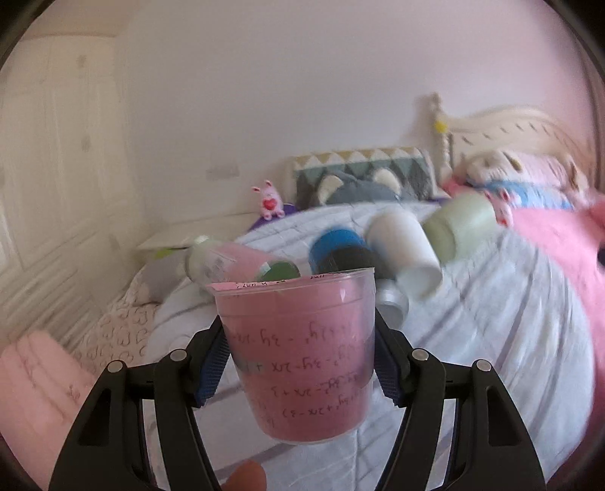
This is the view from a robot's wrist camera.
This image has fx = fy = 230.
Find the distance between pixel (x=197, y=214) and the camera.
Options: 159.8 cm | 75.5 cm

159.8 cm

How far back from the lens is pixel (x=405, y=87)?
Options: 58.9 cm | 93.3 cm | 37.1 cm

93.3 cm

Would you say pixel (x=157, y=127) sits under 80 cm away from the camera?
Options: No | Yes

No

